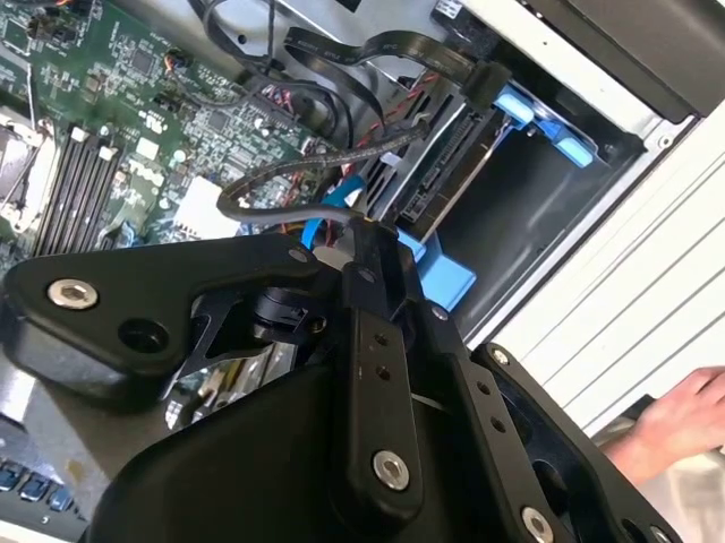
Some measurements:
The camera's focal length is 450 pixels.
What's the depth to the surface at (534, 524)? Answer: 6.8 cm
Distance, the surface at (232, 22) to the surface at (586, 175)? Answer: 24.3 cm
Looking at this photo, what's the depth of the surface at (219, 117)? Answer: 31.4 cm
Depth to the surface at (232, 22), please. Answer: 29.6 cm
Please tell me the depth of the surface at (586, 175) as seen from the camera. Answer: 20.1 cm
Depth estimate for the surface at (495, 115), please. Answer: 18.4 cm
If I'm looking through this camera, how far away is the surface at (408, 148)? Answer: 23.1 cm
distance from camera to the surface at (37, 57)? Answer: 30.0 cm
